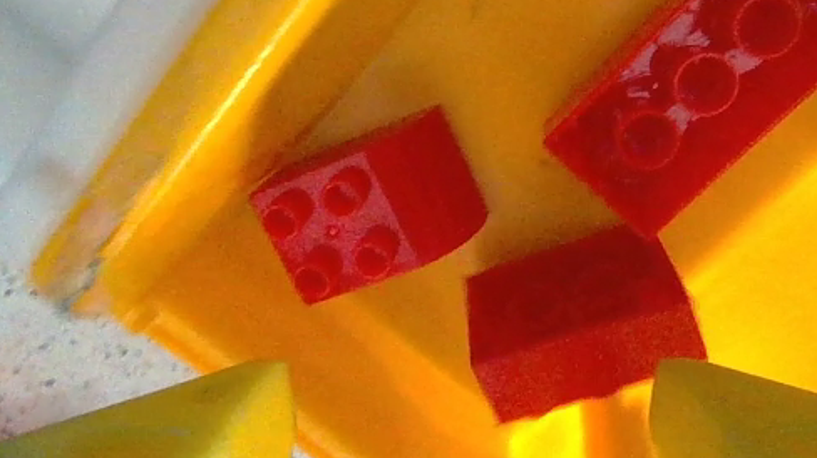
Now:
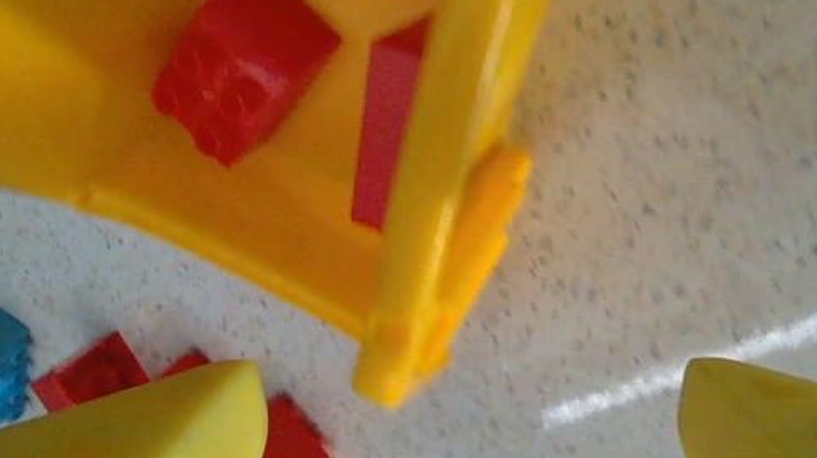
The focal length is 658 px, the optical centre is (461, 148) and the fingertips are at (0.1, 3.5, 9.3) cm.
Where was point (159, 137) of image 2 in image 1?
[224, 242]
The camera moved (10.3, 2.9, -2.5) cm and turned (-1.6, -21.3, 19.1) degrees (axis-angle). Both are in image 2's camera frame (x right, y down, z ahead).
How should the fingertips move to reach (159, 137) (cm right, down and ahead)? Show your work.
Match in image 1: (224, 242)
Lens distortion: small
With the camera's turn undone = (224, 242) rotated by (1.6, 21.3, -19.1) degrees = (512, 248)
Parallax in x = 512 - 159 = 353 px
Pixels from centre = 512 - 461 = 51 px
Depth = (focal length * move right - pixels from centre * move ahead) / parallax = (658 * 10.3 - 51 * (-2.5)) / 353 = (6777.4 - (-127.5)) / 353 = 6904.9 / 353 = 19.6 cm
Right of the camera = (x - centre x) * depth / focal length = (159 - 461) * 19.6 / 658 = -9.0 cm
Down from the camera = (y - centre y) * depth / focal length = (137 - 148) * 19.6 / 658 = -0.3 cm
From the fingertips = (right, down, depth) - fingertips = (-9.0, -0.3, 19.6) - (0.1, 3.5, 9.3) = (-9.1, -3.8, 10.3) cm
If I closed now, would that point be between the fingertips? no
